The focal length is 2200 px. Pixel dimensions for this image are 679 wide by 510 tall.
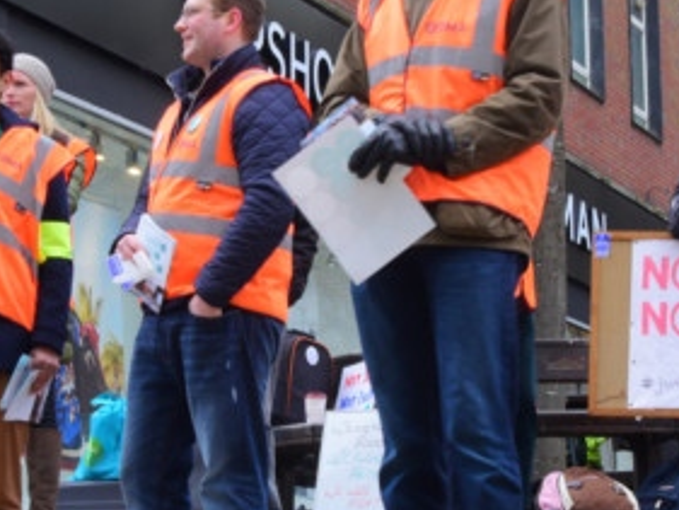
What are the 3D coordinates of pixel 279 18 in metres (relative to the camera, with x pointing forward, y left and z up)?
(18.06, 0.50, 1.95)

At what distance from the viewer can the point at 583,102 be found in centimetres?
2687

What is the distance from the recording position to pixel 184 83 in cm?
718

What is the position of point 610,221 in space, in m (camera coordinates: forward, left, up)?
(27.44, -3.39, 0.42)

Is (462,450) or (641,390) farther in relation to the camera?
(641,390)

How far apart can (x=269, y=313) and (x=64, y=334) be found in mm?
1050

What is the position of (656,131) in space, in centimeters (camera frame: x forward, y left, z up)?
(3026, -437, 170)

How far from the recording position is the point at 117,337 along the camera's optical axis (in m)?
15.4

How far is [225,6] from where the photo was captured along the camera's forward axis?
7150mm

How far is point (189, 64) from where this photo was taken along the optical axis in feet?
24.6

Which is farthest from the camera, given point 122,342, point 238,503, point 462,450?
point 122,342

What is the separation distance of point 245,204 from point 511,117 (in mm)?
1549

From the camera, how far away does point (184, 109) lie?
7.13m

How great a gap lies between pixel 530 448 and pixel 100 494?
5.18 m

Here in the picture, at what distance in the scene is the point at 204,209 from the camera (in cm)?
692

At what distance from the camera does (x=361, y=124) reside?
5.33 meters

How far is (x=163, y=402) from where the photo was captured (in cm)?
686

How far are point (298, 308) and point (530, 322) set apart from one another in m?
13.2

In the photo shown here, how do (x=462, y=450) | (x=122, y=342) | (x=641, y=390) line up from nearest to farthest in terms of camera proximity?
(x=462, y=450) → (x=641, y=390) → (x=122, y=342)

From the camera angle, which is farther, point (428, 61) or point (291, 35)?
point (291, 35)

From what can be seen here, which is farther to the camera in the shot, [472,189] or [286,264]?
[286,264]

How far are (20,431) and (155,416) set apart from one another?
848 mm

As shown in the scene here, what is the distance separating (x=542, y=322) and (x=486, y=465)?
862cm
